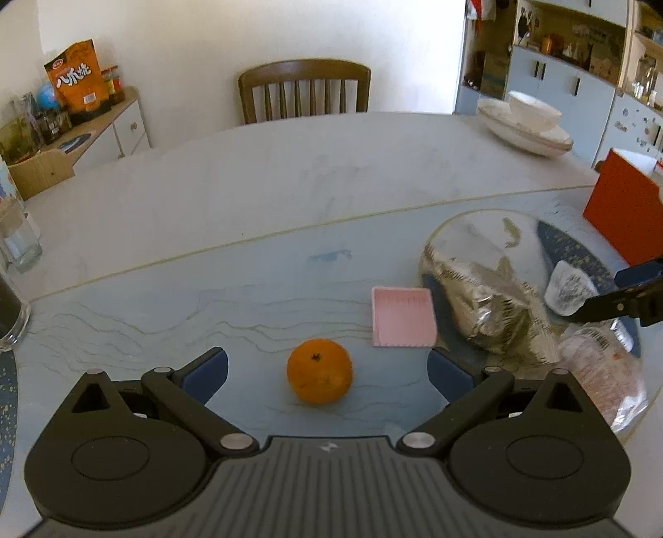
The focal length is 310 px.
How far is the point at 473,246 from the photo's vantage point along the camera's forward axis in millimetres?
263

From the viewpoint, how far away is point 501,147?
1.419 feet

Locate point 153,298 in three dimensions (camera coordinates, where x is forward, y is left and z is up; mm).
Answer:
(224, 142, -17)

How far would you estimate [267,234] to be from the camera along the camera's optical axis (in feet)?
0.898

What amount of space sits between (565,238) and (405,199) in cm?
19.6

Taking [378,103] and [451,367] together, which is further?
[378,103]

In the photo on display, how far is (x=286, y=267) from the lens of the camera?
245 mm

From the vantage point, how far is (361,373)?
183mm

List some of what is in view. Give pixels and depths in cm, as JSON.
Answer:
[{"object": "silver foil snack bag", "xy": [490, 310], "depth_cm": 16.6}, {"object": "small orange", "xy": [320, 371], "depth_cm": 16.4}, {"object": "wooden chair", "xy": [304, 70], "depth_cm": 87.4}]

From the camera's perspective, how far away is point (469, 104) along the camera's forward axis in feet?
8.061

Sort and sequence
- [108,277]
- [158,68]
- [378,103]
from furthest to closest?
[378,103] > [158,68] > [108,277]

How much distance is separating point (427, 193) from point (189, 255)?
0.821 feet

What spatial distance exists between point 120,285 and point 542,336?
1.074 feet

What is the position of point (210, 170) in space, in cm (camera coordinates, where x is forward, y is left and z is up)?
(36.7, 15.3, 13.9)

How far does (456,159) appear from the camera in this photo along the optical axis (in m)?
0.384

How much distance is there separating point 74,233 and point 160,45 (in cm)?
84.4

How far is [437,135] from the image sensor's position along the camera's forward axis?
0.440 metres

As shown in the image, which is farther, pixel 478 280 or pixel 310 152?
pixel 310 152
